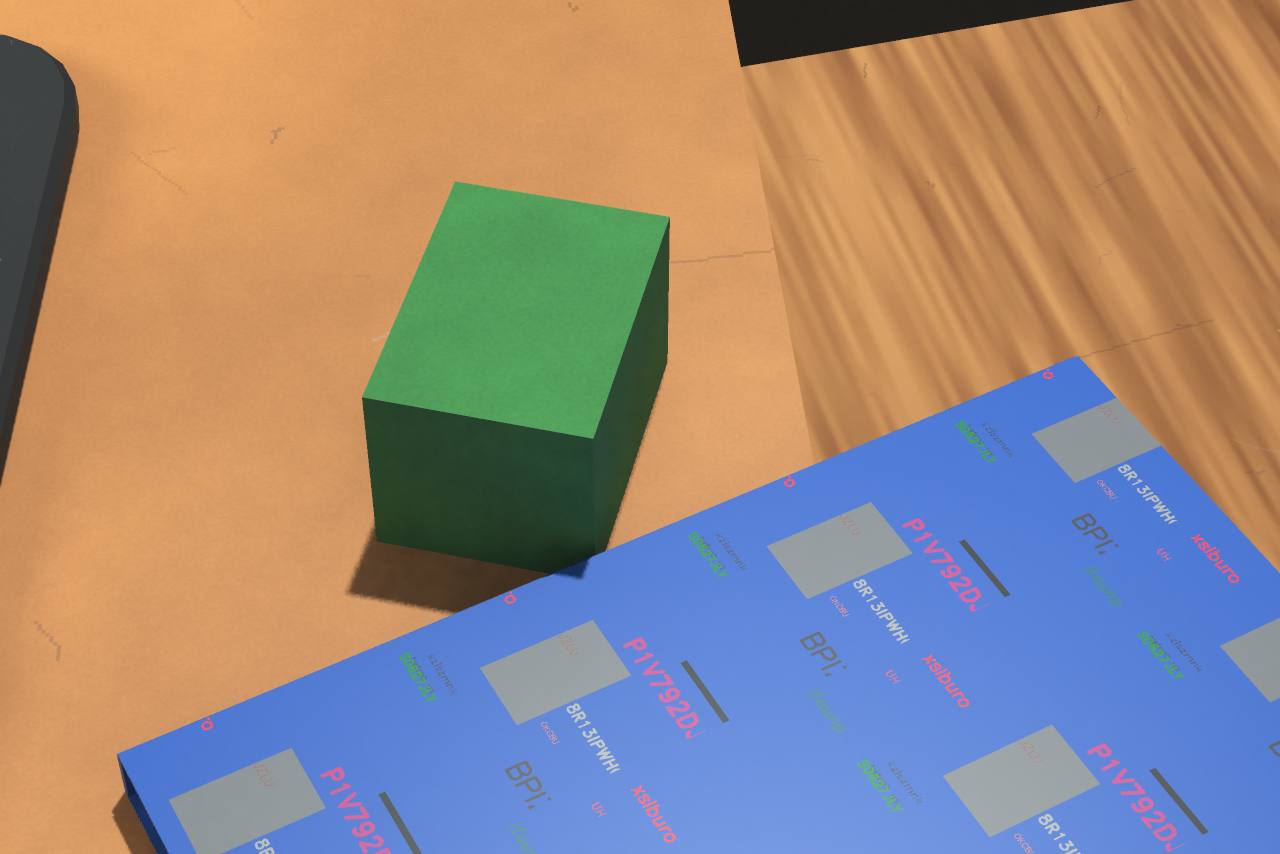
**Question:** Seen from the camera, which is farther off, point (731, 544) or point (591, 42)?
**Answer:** point (591, 42)

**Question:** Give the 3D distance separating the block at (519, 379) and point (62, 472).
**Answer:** 9.7 cm

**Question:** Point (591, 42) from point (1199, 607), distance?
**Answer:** 20.3 cm

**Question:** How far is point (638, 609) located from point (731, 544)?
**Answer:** 2.2 cm

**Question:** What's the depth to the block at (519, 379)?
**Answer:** 47.4 cm

